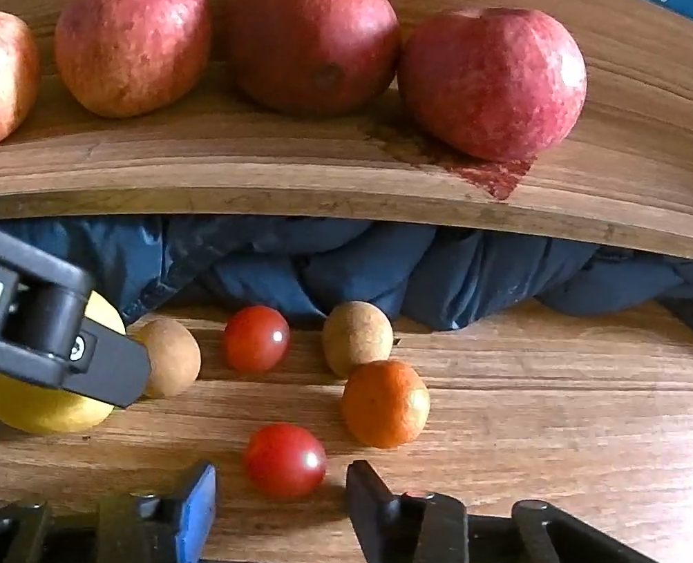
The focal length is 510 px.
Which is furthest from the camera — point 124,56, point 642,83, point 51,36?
point 642,83

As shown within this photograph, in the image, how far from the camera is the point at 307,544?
14.6 centimetres

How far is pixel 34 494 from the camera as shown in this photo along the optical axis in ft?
0.468

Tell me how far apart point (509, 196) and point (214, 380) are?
0.127 meters

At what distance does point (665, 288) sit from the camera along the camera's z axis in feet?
0.733

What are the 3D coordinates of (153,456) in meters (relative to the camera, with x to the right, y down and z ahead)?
(-0.066, 0.059, 0.161)

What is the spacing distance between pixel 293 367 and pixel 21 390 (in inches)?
3.93

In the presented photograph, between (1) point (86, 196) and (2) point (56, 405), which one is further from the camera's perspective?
(1) point (86, 196)

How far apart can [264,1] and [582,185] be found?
5.37 inches

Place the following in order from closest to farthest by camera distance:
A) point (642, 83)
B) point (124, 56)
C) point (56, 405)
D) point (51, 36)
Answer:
point (56, 405), point (124, 56), point (51, 36), point (642, 83)

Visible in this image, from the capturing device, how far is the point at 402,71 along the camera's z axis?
0.583 feet

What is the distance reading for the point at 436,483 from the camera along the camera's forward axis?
0.543ft

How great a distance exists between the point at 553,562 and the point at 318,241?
141mm

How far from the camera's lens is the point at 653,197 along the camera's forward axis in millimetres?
191

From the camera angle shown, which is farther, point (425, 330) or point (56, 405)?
point (425, 330)

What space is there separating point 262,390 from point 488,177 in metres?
0.114

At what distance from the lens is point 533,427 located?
185 millimetres

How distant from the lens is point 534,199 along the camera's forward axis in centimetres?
17.5

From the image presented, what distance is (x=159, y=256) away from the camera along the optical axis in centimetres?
18.1

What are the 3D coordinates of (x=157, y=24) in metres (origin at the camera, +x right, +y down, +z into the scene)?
(-0.062, -0.092, 0.156)

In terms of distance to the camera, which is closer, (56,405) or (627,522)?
(56,405)

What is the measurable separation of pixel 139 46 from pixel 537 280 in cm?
17.6

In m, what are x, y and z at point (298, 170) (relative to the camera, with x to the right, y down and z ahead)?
(-0.016, -0.037, 0.170)
